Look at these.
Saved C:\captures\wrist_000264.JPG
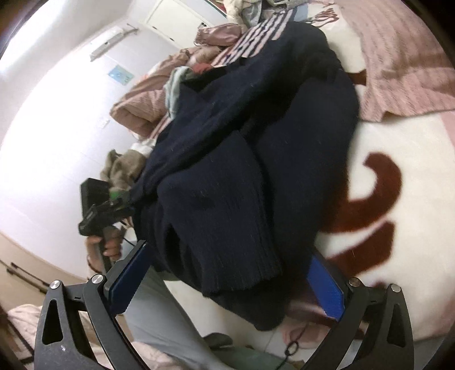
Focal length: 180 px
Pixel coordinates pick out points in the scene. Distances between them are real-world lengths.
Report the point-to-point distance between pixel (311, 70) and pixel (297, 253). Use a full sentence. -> As the crow flies, pixel (311, 70) to pixel (297, 253) is 18.7 cm.
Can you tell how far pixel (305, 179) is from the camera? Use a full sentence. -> As far as I can tell, pixel (305, 179) is 10.4 cm from the camera.
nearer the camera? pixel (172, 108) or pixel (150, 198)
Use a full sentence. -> Between pixel (172, 108) and pixel (150, 198), the one more in the foreground is pixel (150, 198).
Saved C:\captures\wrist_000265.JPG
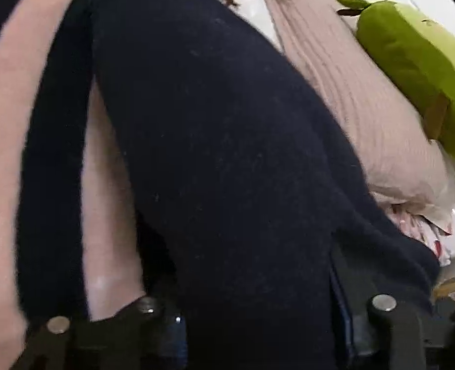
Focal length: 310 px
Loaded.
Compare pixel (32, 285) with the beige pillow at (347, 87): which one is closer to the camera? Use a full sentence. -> For pixel (32, 285) versus the beige pillow at (347, 87), closer to the camera is pixel (32, 285).
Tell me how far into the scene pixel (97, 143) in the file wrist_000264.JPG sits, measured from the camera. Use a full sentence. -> The depth of pixel (97, 143) in the file wrist_000264.JPG is 193.2 cm.
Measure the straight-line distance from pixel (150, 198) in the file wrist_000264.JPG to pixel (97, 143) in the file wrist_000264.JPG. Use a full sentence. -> As the crow flies, pixel (150, 198) in the file wrist_000264.JPG to pixel (97, 143) in the file wrist_000264.JPG is 246.0 cm.
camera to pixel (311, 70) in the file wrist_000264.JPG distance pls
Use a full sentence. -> From where the picture was taken, pixel (311, 70) in the file wrist_000264.JPG is about 14.1 cm away.
